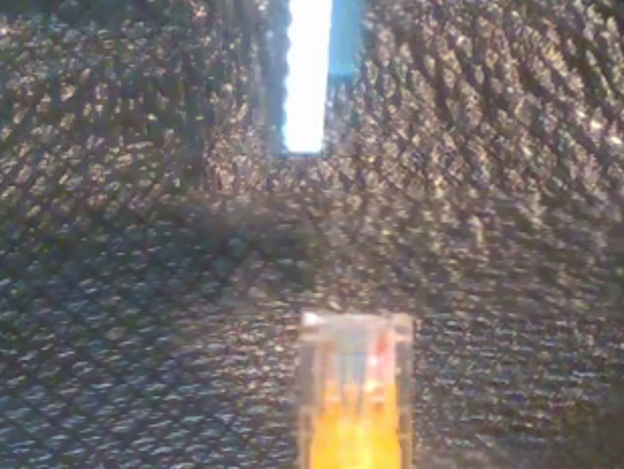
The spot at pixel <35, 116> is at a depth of 0.480 meters.
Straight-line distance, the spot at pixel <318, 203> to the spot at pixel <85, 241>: 0.091 meters.
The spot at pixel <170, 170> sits 0.483 meters from the camera.
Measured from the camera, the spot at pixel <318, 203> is 0.488 meters away.
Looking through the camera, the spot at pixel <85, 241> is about 0.476 meters away.
